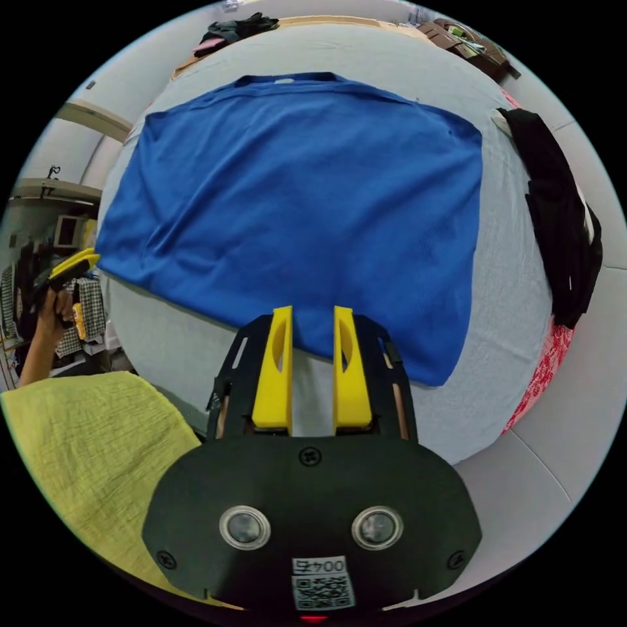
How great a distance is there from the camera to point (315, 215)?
0.662ft

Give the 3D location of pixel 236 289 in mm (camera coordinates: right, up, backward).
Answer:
(-106, 38, -228)

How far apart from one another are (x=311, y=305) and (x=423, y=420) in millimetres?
271

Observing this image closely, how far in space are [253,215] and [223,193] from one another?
0.223ft

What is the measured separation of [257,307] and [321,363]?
0.11 meters

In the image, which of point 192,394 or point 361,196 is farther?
point 192,394

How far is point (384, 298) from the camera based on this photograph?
0.673ft

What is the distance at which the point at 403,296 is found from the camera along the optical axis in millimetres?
201

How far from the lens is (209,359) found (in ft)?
0.85

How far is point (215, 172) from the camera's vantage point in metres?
0.20

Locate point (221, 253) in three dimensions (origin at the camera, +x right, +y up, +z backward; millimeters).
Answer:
(-130, 88, -223)

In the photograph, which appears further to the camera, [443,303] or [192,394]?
[192,394]

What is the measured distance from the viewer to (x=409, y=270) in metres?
0.20

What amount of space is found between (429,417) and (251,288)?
13.69 inches

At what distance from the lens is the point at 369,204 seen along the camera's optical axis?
0.19 m

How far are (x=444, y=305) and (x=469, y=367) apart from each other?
13.6cm

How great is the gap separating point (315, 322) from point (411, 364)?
0.14 m

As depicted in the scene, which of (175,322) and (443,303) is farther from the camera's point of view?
(175,322)

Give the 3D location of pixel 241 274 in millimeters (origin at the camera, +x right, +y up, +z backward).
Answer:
(-97, 57, -225)

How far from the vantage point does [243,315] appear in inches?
8.93

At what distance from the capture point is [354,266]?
206 mm
